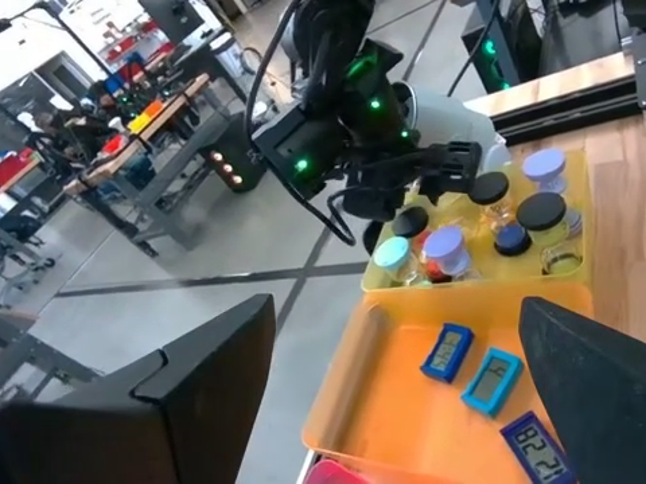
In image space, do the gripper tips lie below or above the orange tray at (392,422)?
In the 2D image, the gripper tips are above the orange tray at (392,422).
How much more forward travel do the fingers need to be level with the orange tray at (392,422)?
27.2cm along the approach axis.
